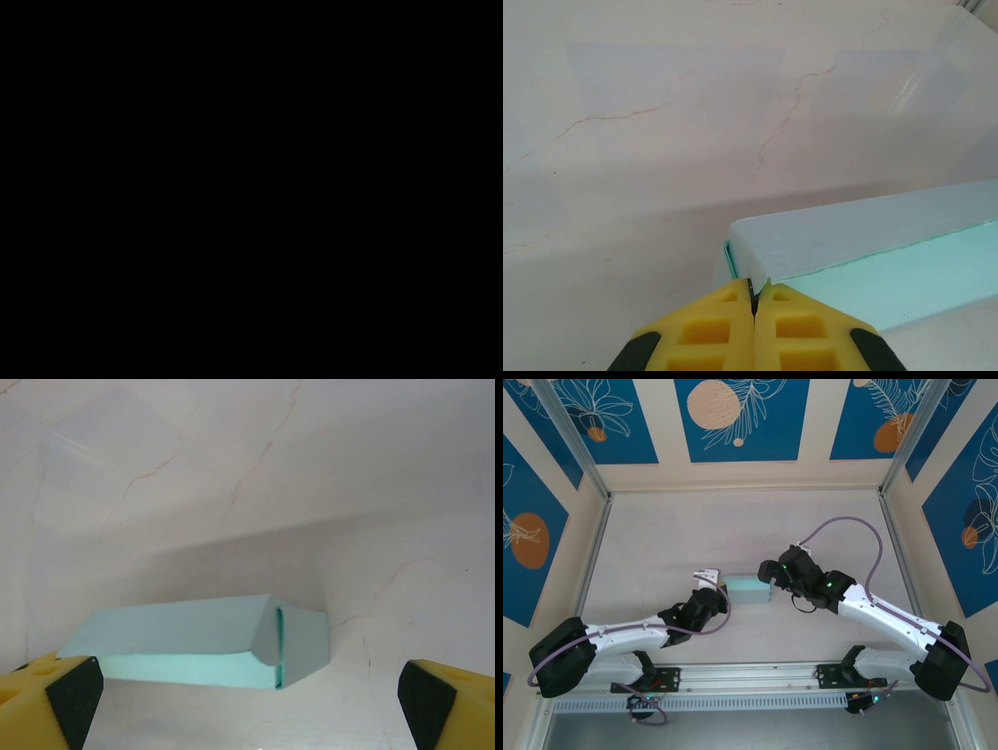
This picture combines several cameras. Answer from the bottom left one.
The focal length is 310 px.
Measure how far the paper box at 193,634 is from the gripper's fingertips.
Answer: 0.069 metres
